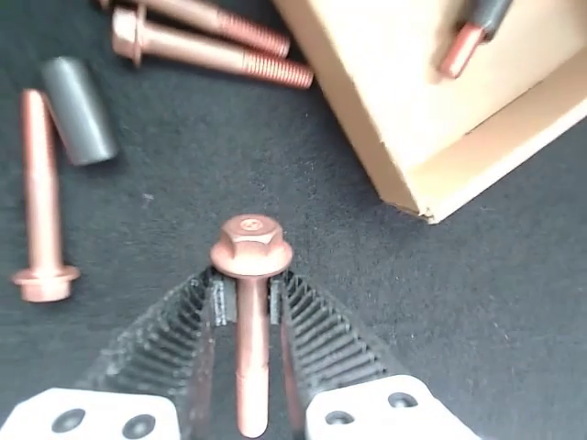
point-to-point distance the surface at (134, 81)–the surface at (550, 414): 0.261 m.
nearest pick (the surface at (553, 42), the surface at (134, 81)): The surface at (134, 81).
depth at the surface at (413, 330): 0.193 m.
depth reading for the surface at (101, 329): 0.165 m.
